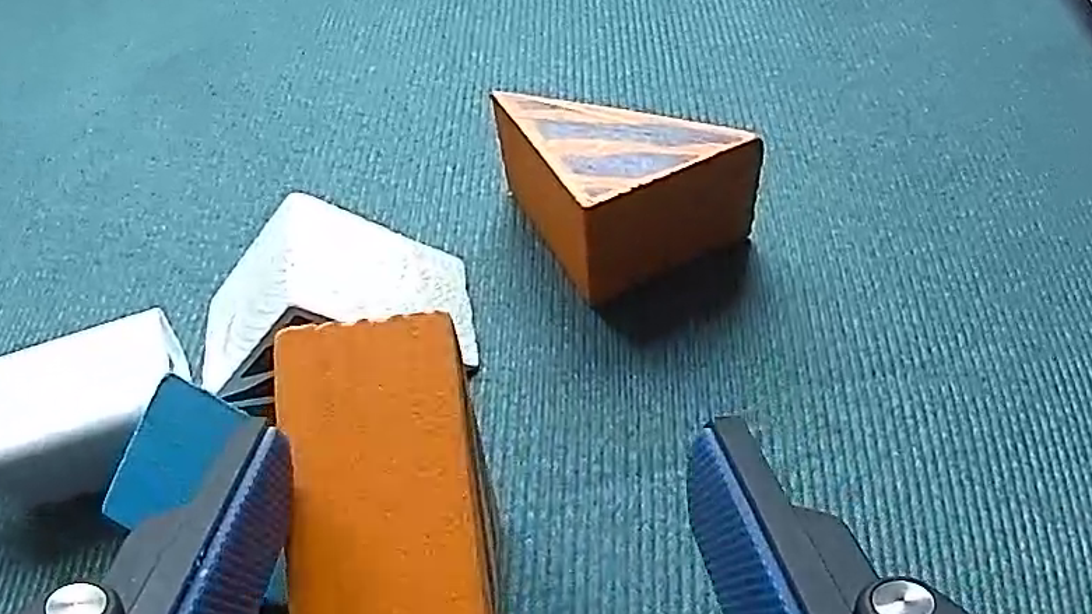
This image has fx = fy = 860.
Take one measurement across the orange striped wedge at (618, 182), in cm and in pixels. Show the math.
Actual span ≈ 4.1 cm
Endpoints: (600, 310), (630, 109)
Span in the image = √((630 - 600)² + (310 - 109)²) = 203 px
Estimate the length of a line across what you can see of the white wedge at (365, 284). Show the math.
Actual span ≈ 5.6 cm
Endpoints: (207, 316), (462, 266)
Span in the image = √((462 - 207)² + (316 - 266)²) = 260 px
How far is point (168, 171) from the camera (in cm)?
22.0
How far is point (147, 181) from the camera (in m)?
0.219
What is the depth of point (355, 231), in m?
0.168
